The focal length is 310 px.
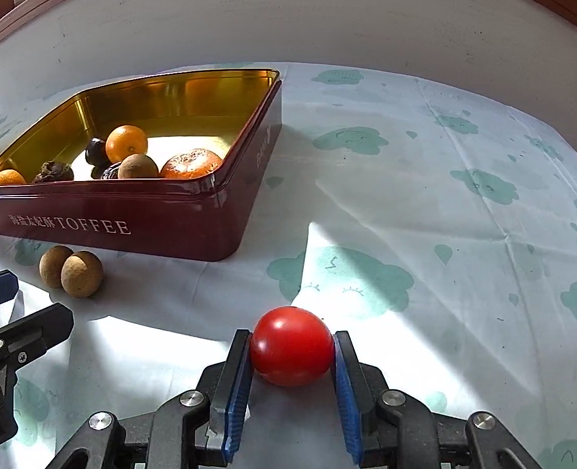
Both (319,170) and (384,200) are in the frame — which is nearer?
(384,200)

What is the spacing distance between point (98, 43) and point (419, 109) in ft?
2.221

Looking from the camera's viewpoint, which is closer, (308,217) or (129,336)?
(129,336)

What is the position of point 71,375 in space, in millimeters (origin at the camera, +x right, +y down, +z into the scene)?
(-105, 65, 109)

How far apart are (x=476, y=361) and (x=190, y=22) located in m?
0.657

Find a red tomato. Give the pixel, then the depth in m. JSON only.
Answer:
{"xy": [292, 345], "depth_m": 0.099}

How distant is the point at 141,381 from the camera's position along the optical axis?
0.366 feet

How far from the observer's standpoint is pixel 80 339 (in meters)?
0.123

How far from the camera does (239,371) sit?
8.8cm

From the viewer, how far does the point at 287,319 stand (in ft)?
0.350

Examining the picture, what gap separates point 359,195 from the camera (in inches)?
7.75

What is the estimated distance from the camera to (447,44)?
43.3 centimetres

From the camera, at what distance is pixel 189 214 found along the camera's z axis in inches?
5.42

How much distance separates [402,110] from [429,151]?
9.0 cm

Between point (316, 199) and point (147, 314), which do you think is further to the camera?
point (316, 199)

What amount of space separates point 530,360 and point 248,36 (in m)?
0.611

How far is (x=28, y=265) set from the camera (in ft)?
0.512

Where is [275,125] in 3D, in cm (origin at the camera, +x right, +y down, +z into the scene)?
(-1.0, -8.5, 23.1)
